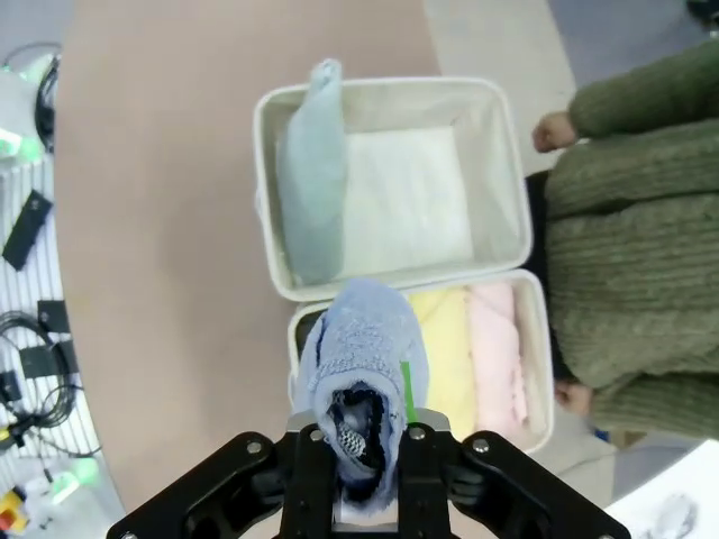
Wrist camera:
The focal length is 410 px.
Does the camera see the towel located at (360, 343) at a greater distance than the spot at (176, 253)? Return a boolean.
False
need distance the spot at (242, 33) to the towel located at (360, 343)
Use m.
0.562 meters.
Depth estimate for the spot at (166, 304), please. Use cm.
50.1 centimeters.
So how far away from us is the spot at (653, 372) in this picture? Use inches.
16.3 inches.
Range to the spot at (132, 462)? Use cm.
49.4 centimeters.
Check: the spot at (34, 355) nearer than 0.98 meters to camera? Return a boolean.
True
